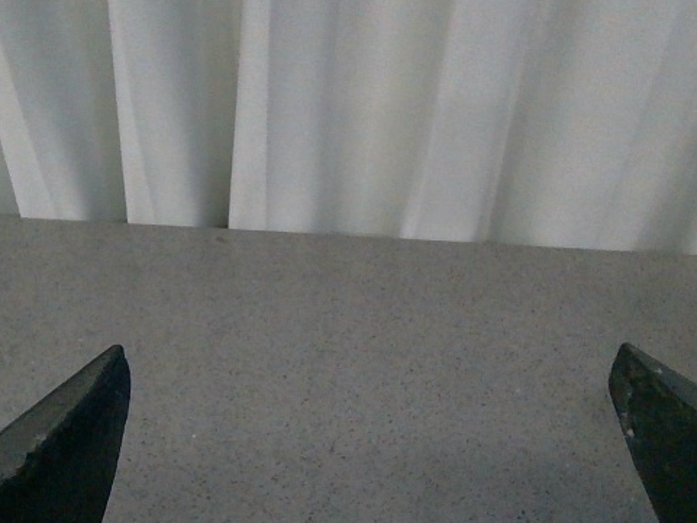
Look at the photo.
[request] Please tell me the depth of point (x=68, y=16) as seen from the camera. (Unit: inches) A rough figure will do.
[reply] around 22in
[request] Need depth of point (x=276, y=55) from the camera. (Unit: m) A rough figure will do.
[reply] around 0.55m
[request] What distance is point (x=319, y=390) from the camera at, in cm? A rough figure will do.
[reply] around 47cm
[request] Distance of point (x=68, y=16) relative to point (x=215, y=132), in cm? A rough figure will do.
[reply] around 19cm
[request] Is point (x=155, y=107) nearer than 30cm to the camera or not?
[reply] nope
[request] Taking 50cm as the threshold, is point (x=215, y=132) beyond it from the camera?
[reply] yep
